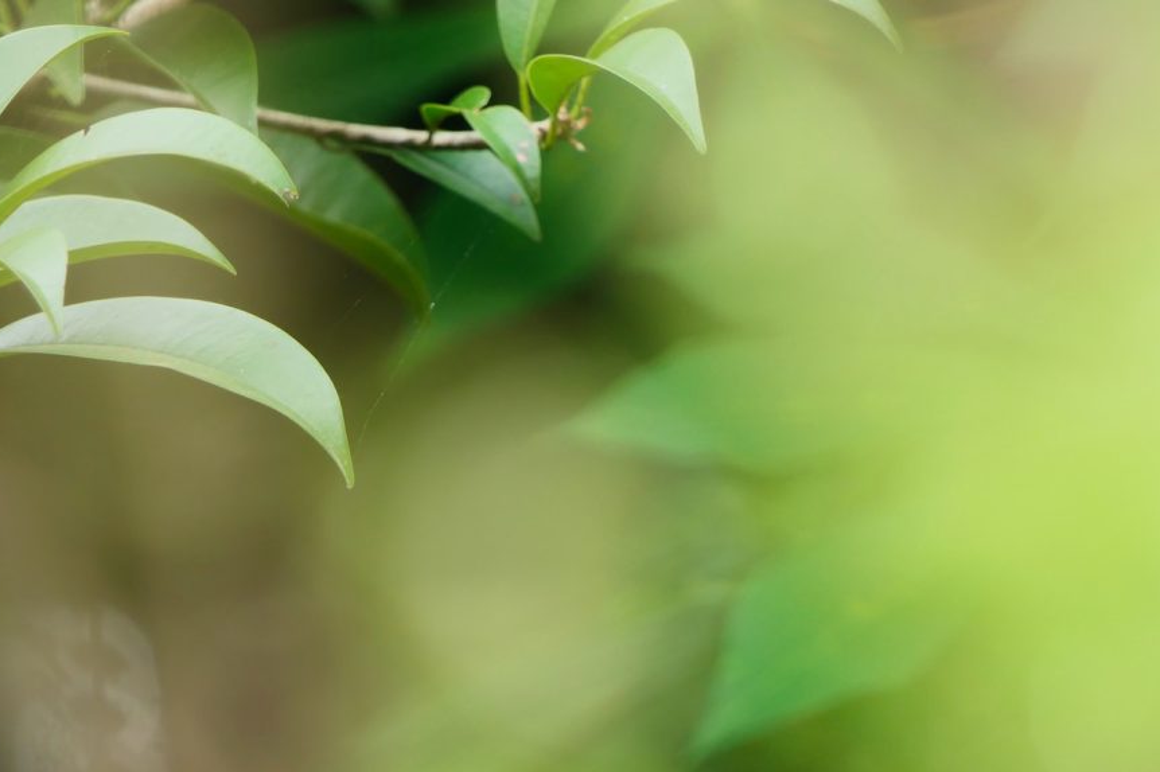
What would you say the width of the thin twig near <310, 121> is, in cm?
about 0.4 centimetres
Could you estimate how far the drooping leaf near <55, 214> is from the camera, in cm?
about 35.5 centimetres
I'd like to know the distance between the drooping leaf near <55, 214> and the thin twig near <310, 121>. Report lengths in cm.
about 13.8 centimetres
